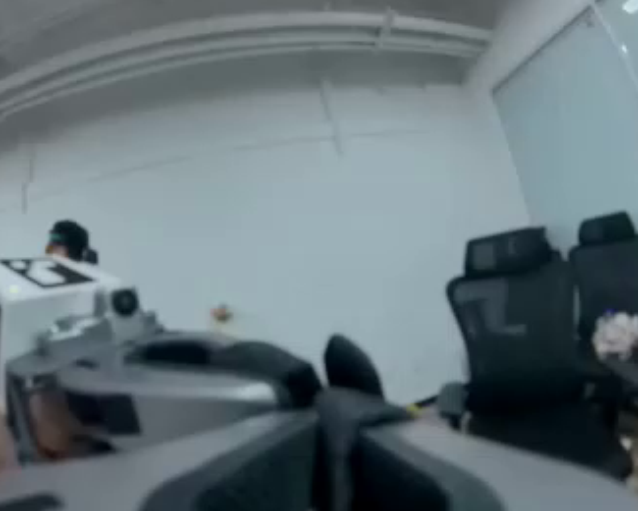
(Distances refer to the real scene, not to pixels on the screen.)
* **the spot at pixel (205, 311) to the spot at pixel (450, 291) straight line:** 4.8ft
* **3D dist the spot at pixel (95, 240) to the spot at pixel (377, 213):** 6.6ft
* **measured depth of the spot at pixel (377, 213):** 6.9ft
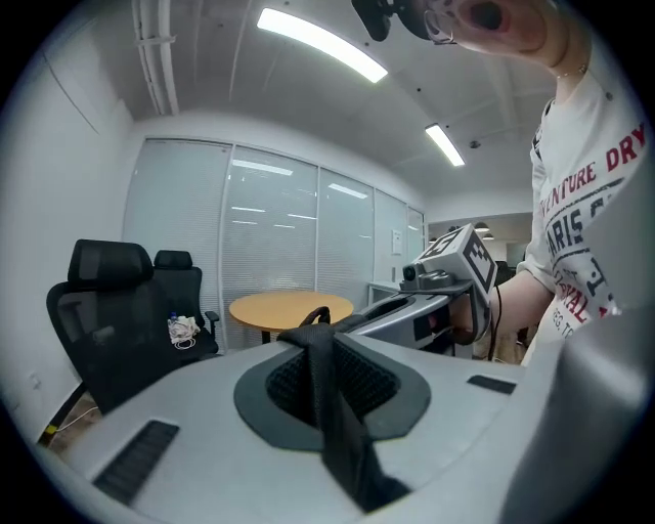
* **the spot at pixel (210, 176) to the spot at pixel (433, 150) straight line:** 12.9ft
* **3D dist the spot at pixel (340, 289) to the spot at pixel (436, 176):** 12.5ft
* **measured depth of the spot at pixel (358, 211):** 7.4ft
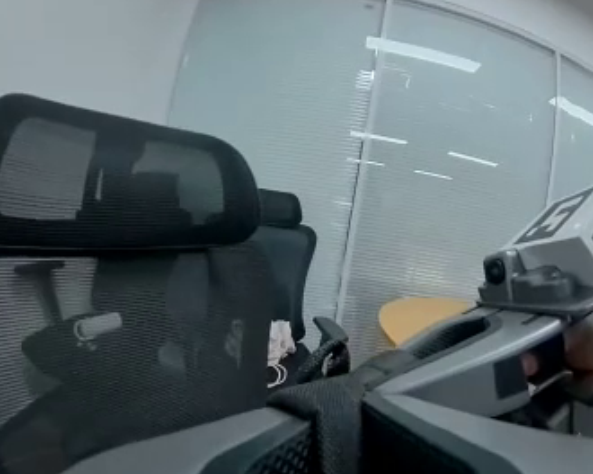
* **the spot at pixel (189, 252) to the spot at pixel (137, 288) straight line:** 0.3ft
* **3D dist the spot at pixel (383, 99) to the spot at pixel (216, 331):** 4.3ft
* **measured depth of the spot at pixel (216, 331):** 1.3ft
